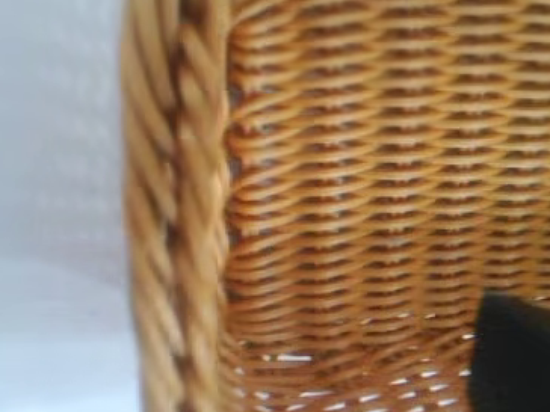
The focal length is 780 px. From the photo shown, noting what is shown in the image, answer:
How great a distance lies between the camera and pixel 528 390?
101mm

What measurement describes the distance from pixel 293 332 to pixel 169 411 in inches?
3.56

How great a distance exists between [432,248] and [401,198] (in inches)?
0.87

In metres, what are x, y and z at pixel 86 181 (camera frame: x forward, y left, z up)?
(0.212, 0.052, 0.007)

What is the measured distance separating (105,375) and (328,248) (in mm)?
80

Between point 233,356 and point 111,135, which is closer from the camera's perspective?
point 111,135

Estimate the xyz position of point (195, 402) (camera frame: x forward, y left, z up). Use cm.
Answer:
(15.8, 1.6, -4.0)

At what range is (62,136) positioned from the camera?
0.204 meters

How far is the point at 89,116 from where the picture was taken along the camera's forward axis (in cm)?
20.4

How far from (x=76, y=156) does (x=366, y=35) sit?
0.272ft

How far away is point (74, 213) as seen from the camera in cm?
21.5

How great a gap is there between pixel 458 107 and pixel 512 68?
19mm

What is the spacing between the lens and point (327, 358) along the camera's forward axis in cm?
25.1

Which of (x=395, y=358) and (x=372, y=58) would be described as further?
(x=395, y=358)

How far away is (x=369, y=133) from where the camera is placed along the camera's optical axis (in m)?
0.216

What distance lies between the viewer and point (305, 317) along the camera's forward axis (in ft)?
0.790

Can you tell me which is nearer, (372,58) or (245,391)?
(372,58)

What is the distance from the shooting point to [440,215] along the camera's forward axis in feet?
0.776

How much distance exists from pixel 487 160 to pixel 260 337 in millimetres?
85

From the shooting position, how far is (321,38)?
0.650 feet

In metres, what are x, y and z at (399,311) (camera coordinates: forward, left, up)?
(0.249, -0.039, -0.033)
